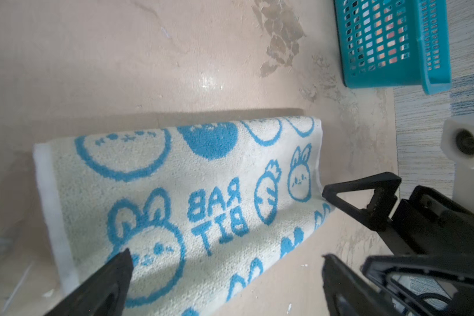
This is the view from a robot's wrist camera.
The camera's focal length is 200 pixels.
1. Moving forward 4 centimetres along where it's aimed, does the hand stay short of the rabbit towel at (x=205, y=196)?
Yep.
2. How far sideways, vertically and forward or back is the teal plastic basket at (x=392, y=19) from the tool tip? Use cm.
Move 22.8 centimetres to the right, 12.1 centimetres up and 24.8 centimetres forward.
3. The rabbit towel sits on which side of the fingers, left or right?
Left, as far as I can tell.
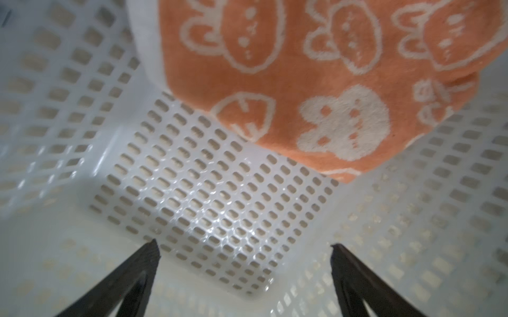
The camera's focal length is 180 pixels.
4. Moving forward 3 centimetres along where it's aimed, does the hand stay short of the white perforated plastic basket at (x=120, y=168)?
Yep.
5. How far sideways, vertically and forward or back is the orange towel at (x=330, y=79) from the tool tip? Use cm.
Move 5.8 centimetres to the right, 7.6 centimetres up and 6.2 centimetres forward.
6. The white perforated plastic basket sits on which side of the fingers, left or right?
Left, as far as I can tell.
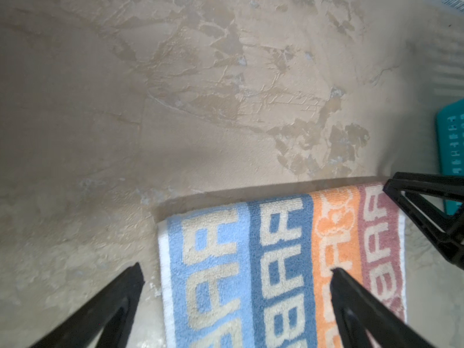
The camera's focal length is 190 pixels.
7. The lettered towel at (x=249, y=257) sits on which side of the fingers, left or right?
Right, as far as I can tell.
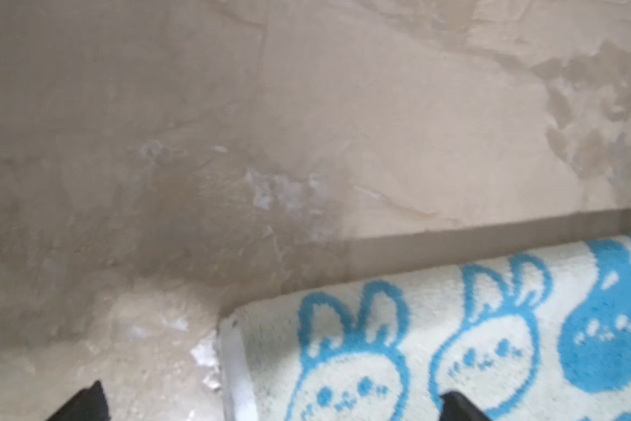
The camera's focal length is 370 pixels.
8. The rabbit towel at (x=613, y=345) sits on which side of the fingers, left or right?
Right, as far as I can tell.
